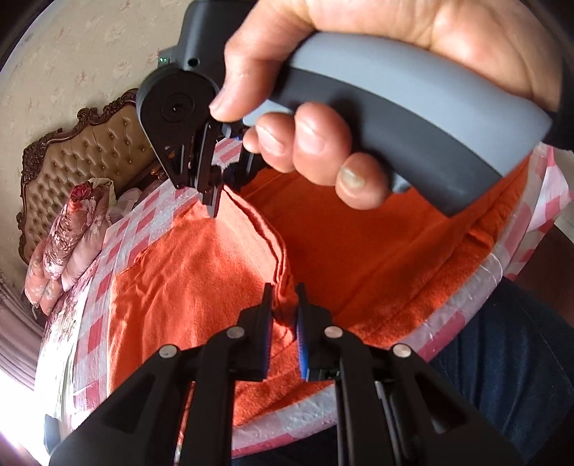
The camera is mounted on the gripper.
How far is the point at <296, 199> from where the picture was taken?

18.9 centimeters

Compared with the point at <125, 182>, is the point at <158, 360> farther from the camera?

No

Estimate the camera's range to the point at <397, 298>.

10.5 centimeters

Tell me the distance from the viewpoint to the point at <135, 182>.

124.4 centimeters

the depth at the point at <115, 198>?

115.1 centimeters

